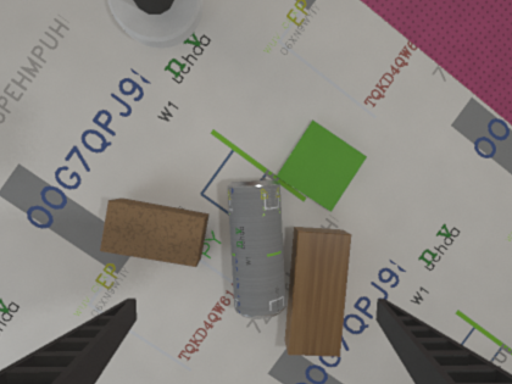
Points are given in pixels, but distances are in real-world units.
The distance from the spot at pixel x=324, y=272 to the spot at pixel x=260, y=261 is 0.072 metres.
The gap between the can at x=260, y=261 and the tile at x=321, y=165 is 0.009 metres.
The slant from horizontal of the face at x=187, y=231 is 0 deg.
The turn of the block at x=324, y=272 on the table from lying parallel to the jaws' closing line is 87 deg.
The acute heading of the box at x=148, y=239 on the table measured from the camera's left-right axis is 11 deg.
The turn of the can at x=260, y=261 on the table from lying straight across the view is 87 deg.
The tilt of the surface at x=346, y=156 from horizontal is 0 deg.
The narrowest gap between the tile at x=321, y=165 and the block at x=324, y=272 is 0.019 metres.
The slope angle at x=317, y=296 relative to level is 0 deg.
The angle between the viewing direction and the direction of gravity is 3 deg.
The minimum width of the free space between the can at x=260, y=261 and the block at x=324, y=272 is 0.006 metres.
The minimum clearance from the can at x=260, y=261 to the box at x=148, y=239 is 0.022 metres.
